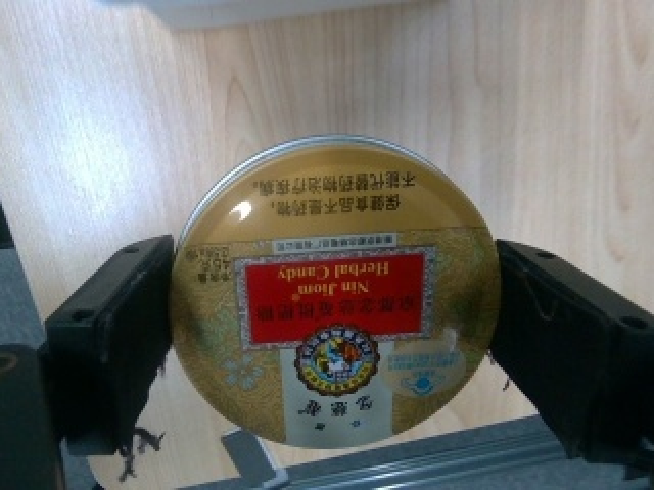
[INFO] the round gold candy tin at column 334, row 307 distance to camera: 8 cm
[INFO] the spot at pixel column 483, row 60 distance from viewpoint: 24 cm
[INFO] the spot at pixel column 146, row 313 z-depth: 8 cm
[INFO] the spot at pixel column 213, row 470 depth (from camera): 28 cm
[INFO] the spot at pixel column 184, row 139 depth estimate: 22 cm
